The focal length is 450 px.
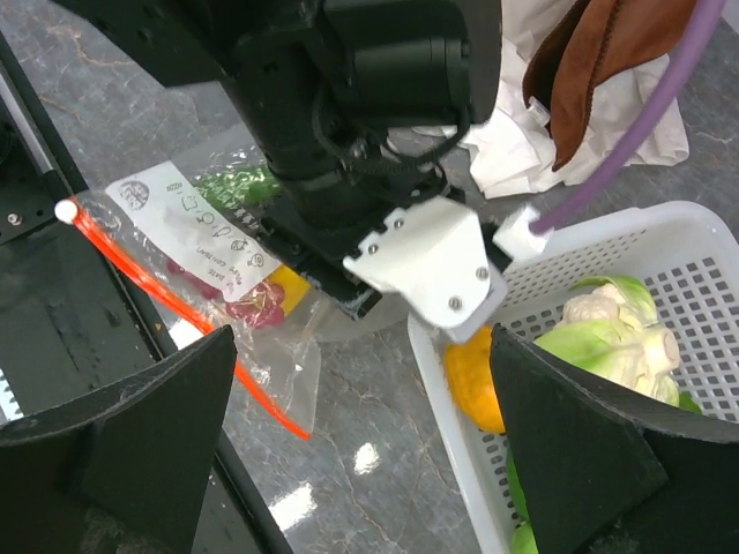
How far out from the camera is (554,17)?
1.552 ft

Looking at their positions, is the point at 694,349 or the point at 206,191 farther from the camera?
the point at 694,349

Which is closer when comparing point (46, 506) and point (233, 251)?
point (46, 506)

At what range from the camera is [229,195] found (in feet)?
1.152

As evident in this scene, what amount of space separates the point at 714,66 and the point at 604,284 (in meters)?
0.335

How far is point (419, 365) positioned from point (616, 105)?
0.371 meters

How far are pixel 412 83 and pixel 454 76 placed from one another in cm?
1.6

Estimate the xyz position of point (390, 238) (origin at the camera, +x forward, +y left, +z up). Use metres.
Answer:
(0.235, -0.012, 0.021)

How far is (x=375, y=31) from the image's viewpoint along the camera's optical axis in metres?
0.150

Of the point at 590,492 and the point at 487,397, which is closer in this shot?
the point at 590,492

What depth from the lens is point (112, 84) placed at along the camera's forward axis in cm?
45.9

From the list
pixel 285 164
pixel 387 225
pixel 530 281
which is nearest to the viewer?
pixel 285 164

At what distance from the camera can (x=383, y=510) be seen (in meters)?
0.382

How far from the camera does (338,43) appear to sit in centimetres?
15.9

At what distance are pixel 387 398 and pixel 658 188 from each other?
1.165 ft

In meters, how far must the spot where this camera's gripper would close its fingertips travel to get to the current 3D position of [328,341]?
0.268

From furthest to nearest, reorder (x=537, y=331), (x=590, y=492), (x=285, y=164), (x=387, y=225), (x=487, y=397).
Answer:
(x=537, y=331) → (x=487, y=397) → (x=387, y=225) → (x=285, y=164) → (x=590, y=492)

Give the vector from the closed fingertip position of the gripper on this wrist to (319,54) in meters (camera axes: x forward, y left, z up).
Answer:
(0.011, 0.015, 0.100)

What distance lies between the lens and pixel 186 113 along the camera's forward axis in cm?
45.6

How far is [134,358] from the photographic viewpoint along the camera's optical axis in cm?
39.8

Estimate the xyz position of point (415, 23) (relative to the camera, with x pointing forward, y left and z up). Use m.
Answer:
(0.143, -0.015, 0.081)

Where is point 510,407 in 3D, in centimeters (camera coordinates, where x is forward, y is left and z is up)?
(12.8, -4.1, -3.7)

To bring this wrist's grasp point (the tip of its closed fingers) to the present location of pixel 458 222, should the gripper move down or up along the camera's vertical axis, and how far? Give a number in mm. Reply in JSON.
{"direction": "up", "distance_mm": 47}

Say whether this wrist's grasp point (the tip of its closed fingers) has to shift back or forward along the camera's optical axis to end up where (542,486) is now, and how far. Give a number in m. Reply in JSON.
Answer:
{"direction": "back", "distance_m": 0.043}

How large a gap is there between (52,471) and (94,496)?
12 mm

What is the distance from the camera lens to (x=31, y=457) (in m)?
0.059

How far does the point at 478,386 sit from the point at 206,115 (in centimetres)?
36.8
